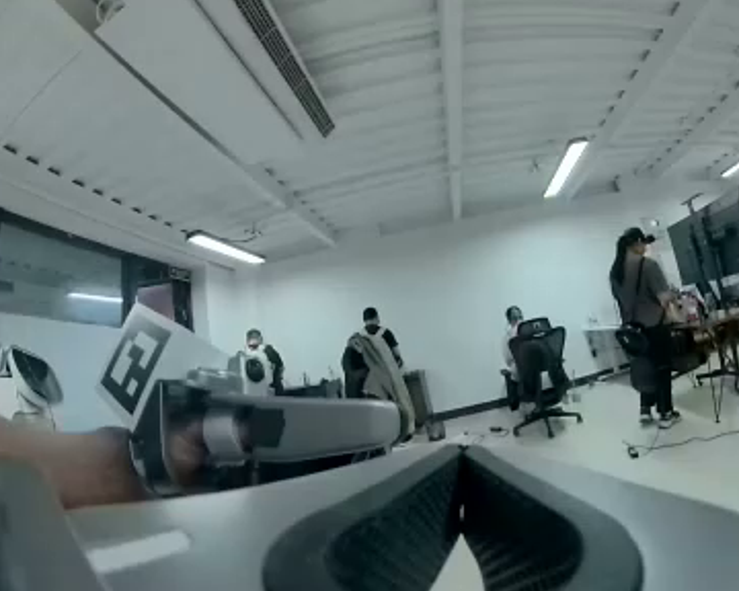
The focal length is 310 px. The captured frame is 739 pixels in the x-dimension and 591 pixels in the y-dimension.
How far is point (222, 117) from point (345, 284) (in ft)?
8.93

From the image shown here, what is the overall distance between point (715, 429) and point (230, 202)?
14.970 ft

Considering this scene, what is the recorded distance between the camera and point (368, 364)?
1.47 meters

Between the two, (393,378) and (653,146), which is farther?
(653,146)

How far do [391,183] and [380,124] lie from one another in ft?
3.13

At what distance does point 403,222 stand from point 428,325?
4.730 feet

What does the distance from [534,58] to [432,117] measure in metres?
0.97

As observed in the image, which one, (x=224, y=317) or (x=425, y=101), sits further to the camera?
(x=224, y=317)

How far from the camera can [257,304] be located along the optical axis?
4.67m

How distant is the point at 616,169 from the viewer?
10.483ft

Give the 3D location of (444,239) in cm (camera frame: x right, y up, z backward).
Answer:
(97.4, 76.0, -399.9)

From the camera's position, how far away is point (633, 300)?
161.4cm

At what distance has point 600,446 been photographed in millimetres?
1686

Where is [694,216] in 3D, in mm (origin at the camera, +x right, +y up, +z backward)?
(2895, 756, -1760)

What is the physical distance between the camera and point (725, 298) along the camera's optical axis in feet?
4.92

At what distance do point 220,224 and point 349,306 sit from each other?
1.87 metres

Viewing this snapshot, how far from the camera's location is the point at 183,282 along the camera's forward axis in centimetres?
441.3

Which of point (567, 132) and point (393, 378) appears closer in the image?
point (393, 378)

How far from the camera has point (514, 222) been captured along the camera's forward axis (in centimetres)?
375.3

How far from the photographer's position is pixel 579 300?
3.37 m

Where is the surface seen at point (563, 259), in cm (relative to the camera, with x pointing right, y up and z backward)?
(250.8, 48.4, -349.1)

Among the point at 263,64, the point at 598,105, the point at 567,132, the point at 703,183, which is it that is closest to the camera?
the point at 263,64

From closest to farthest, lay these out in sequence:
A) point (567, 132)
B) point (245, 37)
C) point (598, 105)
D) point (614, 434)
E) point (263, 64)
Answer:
1. point (245, 37)
2. point (263, 64)
3. point (614, 434)
4. point (598, 105)
5. point (567, 132)
